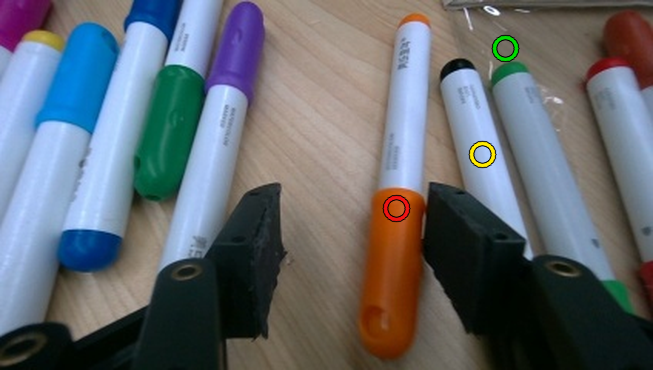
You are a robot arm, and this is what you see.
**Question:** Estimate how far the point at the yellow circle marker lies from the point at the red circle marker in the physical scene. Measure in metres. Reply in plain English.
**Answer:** 0.041 m or so.

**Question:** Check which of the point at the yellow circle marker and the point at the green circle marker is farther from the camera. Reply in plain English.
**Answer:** I think the point at the green circle marker.

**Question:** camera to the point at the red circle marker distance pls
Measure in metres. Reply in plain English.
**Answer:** Roughly 0.100 m.

